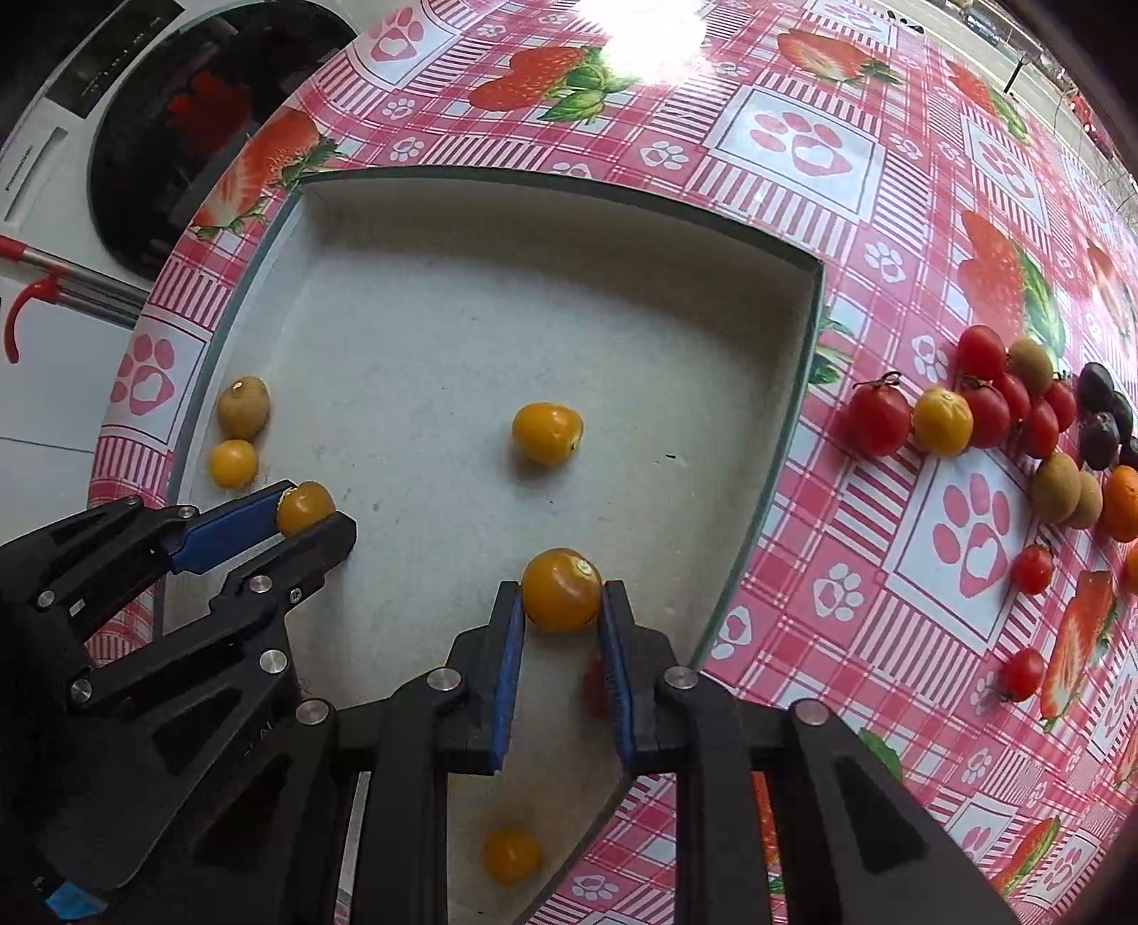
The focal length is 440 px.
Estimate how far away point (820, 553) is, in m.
0.120
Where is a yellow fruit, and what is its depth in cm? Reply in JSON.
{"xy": [235, 457], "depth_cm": 15.1}
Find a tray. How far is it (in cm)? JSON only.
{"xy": [405, 307], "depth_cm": 15.3}
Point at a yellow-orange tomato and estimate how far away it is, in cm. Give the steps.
Position in the image: (559, 579)
Edge pixels: (561, 548), (561, 632)
Size in pixels = 632 − 548 = 84 px
True size ≈ 2.3 cm
Depth = focal length × true size ÷ size in pixels = 440 × 2.3 ÷ 84 = 12.0 cm
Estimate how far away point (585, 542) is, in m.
0.133
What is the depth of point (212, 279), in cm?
16.0
